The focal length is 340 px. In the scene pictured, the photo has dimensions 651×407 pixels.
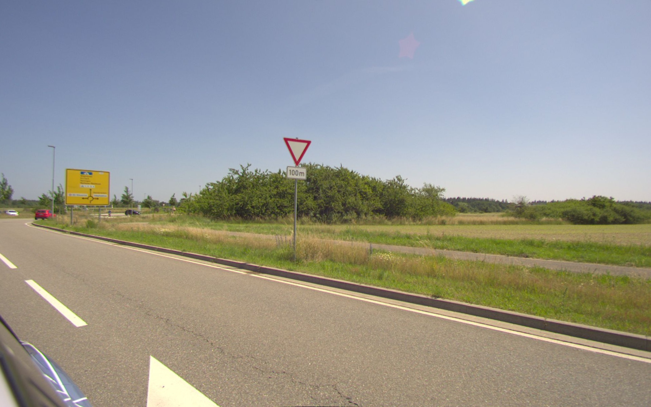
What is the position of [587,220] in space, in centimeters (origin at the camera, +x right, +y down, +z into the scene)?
(4476, 299, 5669)

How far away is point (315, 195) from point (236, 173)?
11.5 m

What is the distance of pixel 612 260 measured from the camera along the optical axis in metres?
9.98

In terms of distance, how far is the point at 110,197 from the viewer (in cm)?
3071

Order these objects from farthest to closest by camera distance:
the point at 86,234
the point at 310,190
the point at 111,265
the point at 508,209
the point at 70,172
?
the point at 508,209 > the point at 310,190 > the point at 70,172 > the point at 86,234 > the point at 111,265

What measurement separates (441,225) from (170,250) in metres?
42.3

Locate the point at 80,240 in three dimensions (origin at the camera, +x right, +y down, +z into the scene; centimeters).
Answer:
(-1301, 199, 1834)

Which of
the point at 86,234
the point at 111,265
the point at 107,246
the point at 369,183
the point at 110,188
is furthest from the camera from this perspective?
the point at 369,183

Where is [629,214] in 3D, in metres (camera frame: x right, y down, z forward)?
(55.17, 2.16, 60.37)

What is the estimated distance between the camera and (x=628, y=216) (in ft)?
198

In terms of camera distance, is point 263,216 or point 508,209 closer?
point 263,216

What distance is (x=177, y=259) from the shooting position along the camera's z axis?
36.4 feet

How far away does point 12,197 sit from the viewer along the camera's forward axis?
2394 inches

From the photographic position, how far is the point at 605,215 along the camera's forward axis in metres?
58.5

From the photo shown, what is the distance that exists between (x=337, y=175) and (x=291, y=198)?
7.89 metres

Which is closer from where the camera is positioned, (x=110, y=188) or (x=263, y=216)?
(x=110, y=188)

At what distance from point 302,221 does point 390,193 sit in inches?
637

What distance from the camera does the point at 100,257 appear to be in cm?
1099

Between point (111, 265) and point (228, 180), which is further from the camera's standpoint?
point (228, 180)

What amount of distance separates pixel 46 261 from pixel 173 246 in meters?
4.39

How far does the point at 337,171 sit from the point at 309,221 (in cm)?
855

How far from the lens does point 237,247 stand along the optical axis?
12.5 meters

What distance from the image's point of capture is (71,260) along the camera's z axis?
10146 mm
